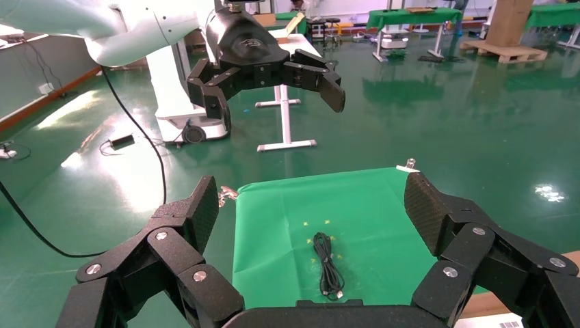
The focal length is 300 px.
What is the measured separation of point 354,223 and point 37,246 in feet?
4.303

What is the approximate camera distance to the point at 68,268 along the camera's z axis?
3.730 ft

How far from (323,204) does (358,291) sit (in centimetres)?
28.6

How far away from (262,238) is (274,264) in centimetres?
8.7

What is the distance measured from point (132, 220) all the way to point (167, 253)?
149.8 centimetres

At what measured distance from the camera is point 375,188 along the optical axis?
0.925 m

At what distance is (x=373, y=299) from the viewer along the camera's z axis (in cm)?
61.8

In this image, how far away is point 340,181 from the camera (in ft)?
3.146

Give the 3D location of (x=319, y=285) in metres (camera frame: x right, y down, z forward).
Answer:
(0.059, 0.258, 0.651)

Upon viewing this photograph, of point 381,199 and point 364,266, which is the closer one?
point 364,266

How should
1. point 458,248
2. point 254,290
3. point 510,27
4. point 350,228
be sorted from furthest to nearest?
point 510,27 > point 350,228 > point 254,290 > point 458,248

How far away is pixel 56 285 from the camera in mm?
1076

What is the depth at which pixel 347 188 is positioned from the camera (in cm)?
92.8

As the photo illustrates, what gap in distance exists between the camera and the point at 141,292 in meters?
0.095

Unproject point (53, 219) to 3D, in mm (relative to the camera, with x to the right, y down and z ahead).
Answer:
(-1131, 249, 1401)

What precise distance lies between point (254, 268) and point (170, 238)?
0.630 meters

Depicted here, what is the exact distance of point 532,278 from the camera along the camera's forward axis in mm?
88

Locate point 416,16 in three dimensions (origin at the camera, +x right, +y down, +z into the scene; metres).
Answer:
(1.391, -1.696, 3.314)

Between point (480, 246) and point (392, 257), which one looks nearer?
point (480, 246)

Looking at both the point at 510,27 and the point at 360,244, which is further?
the point at 510,27

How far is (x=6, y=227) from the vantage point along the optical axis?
132.8 centimetres

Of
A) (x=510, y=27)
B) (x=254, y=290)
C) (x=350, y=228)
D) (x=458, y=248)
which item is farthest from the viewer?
(x=510, y=27)
